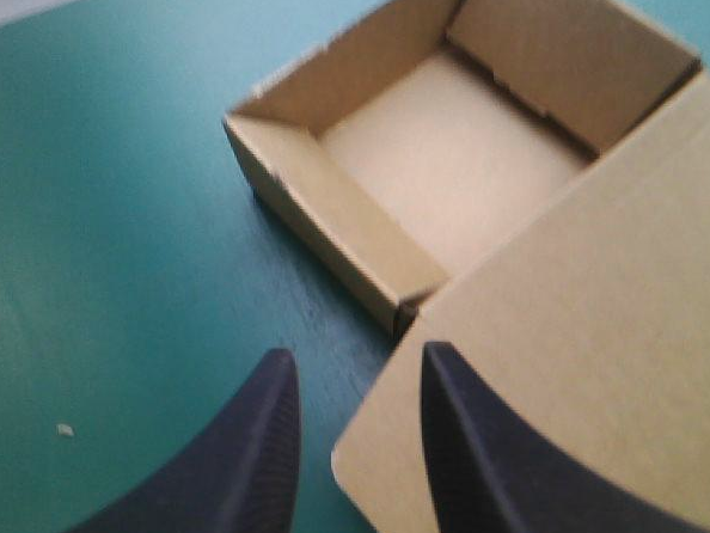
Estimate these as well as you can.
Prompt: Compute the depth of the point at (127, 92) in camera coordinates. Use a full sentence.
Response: The z-distance from the camera to the point at (127, 92) is 0.536m.

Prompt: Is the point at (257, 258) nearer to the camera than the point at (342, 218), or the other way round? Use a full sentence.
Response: In the depth comparison of the point at (342, 218) and the point at (257, 258), the closer one is the point at (342, 218).

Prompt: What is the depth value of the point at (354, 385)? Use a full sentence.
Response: Along the camera's viewing axis, the point at (354, 385) is 0.432m out.

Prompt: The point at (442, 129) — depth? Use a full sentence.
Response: The picture puts the point at (442, 129) at a depth of 0.511m.

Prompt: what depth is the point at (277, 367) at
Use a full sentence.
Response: The point at (277, 367) appears at a camera distance of 0.106m.

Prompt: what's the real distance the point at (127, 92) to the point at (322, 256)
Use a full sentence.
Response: The Euclidean distance from the point at (127, 92) to the point at (322, 256) measures 0.254m.

